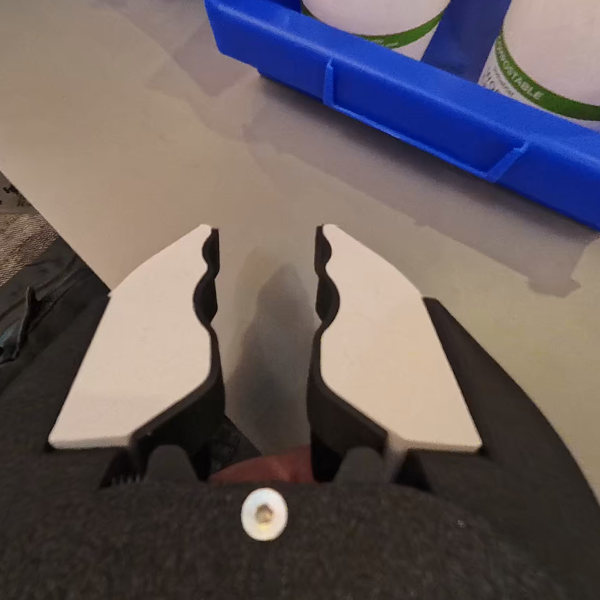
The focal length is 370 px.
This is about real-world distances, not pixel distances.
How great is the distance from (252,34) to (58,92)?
0.13 meters

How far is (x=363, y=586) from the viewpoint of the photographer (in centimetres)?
4.8

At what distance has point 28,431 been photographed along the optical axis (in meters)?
0.06

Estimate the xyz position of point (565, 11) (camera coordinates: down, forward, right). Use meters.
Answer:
(-0.094, 0.117, 0.085)

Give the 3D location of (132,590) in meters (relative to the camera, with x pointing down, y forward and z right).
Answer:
(0.033, 0.046, -0.020)

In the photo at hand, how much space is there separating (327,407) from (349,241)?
5.8 centimetres

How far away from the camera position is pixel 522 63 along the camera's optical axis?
142 millimetres

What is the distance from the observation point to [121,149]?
0.18m

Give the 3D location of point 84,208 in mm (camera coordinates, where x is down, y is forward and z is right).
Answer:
(-48, 175, -110)

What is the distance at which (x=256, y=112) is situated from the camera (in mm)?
189

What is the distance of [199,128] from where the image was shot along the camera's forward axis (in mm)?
186

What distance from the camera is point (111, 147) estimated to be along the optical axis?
0.602 feet

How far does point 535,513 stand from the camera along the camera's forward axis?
0.06 m

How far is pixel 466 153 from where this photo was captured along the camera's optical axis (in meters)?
0.15
